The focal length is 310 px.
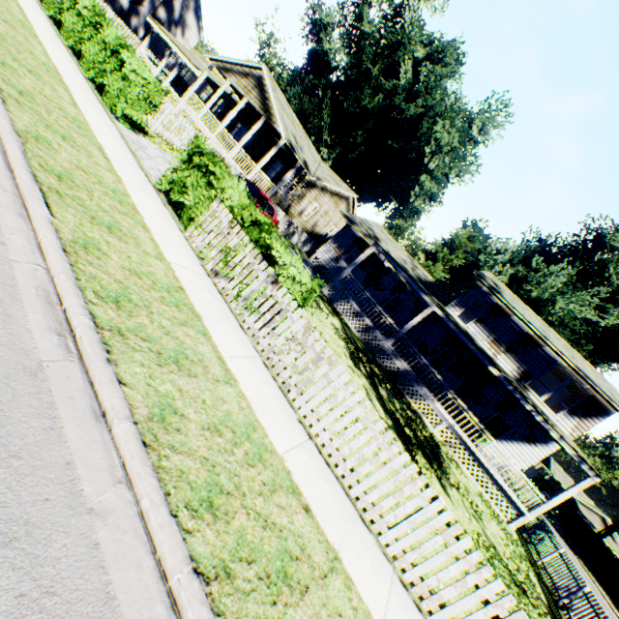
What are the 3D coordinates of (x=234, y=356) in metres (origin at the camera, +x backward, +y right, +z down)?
(-5.33, -1.29, 0.81)

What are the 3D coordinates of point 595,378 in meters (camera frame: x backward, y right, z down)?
(-18.38, 16.97, 4.11)

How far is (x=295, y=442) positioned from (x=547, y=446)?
2029 centimetres

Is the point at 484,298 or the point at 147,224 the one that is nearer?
the point at 147,224

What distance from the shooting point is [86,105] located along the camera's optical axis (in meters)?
8.33

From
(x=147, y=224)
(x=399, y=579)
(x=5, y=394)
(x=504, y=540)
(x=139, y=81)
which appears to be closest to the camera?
(x=5, y=394)

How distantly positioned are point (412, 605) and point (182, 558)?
386 centimetres

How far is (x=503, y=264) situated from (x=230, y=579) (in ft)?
147

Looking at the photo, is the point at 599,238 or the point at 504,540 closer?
the point at 504,540

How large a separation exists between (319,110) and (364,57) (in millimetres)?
9568

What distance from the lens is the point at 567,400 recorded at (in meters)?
18.4

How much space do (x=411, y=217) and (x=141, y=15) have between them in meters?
49.2

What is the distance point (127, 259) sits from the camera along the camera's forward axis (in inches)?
189

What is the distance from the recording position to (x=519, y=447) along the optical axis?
18672 millimetres

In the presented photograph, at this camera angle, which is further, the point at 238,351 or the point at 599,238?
the point at 599,238

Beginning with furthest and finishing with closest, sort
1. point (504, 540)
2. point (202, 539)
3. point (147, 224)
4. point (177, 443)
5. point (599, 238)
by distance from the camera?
point (599, 238) → point (504, 540) → point (147, 224) → point (177, 443) → point (202, 539)

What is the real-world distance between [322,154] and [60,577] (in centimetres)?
5771

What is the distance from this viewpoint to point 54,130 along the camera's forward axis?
5.88 m

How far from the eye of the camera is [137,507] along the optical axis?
2602mm

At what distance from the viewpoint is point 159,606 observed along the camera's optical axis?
2256 mm

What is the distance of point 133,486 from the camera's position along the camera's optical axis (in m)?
2.65

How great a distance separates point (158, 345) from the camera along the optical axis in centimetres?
399

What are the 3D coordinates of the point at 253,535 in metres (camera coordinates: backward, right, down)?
(-3.15, -0.57, 2.30)
